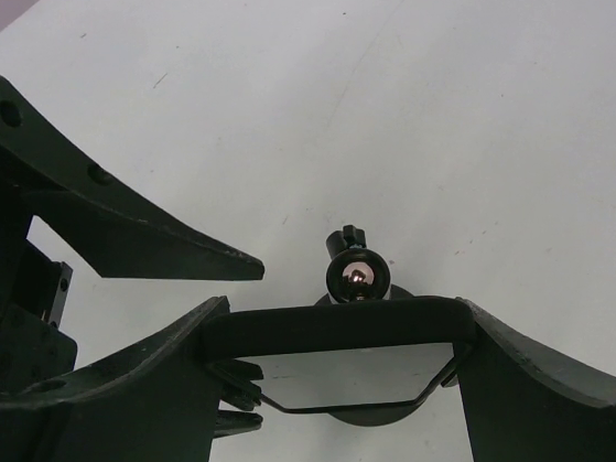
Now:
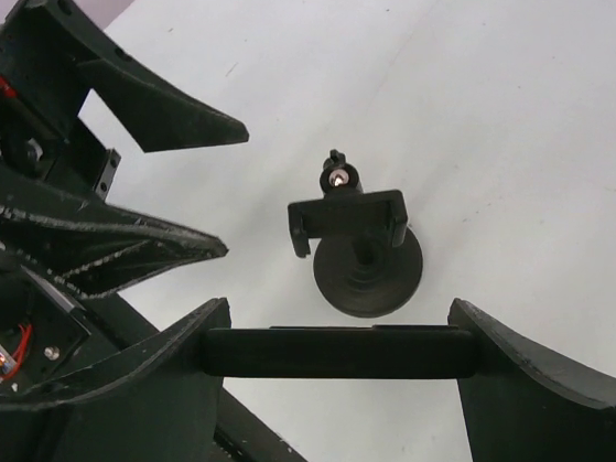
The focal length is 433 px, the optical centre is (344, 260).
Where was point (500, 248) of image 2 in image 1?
[504, 285]
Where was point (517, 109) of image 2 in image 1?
[503, 121]
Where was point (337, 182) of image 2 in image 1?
moved
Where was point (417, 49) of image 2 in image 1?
[381, 55]
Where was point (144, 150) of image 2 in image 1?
moved
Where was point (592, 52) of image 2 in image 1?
[576, 58]
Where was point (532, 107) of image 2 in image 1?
[520, 118]
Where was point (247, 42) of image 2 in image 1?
[180, 49]
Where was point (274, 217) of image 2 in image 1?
hidden
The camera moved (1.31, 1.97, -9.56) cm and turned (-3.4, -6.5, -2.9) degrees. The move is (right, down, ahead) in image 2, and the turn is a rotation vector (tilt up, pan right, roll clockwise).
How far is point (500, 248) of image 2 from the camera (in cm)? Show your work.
Same point in image 1: (504, 285)
Lens distortion: small
With the camera's turn undone = (504, 285) rotated by (3.4, 6.5, 2.9) degrees = (561, 270)
Disparity in x = 561 − 500 = 61 px
Pixels from centre = 561 − 344 = 217 px
Depth = (focal length × move right − pixels from centre × move ahead) ÷ disparity = (433 × 1.31 − 217 × (-9.56)) ÷ 61 = (567.23 − (-2074.52)) ÷ 61 = 2641.75 ÷ 61 = 43.3 cm
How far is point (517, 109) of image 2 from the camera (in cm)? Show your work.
Same point in image 1: (503, 121)
Lens distortion: small
With the camera's turn undone = (503, 121) rotated by (3.4, 6.5, 2.9) degrees = (574, 94)
Disparity in x = 574 − 517 = 57 px
Pixels from centre = 574 − 344 = 230 px
Depth = (focal length × move right − pixels from centre × move ahead) ÷ disparity = (433 × 1.31 − 230 × (-9.56)) ÷ 57 = (567.23 − (-2198.8)) ÷ 57 = 2766.03 ÷ 57 = 48.5 cm
